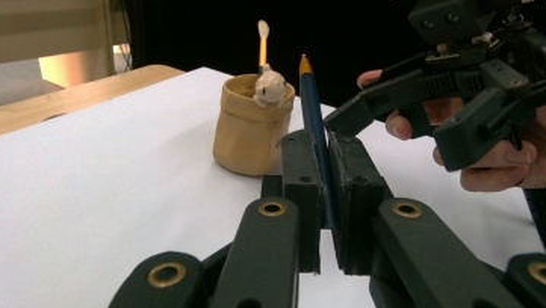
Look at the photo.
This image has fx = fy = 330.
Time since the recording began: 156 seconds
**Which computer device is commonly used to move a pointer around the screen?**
A mouse

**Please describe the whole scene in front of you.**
A tan container with a stick poking out of it stands on a white surface, and a slim dark blue object with an orange tip is upright between your gripper's jaws. On the right, a person's hand is by another black gripper. The background is mostly black, with some lighter areas at the upper left.

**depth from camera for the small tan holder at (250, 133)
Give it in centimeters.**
Roughly 29.9 centimeters.

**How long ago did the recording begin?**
The recording began 156 seconds ago.

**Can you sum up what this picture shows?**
It shows your black gripper with a slim, dark blue, orange-tipped object between its jaws, near a tan container on a white surface, with a person's hand and another black gripper on the right.

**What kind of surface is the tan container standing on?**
It is standing on a plain white surface.

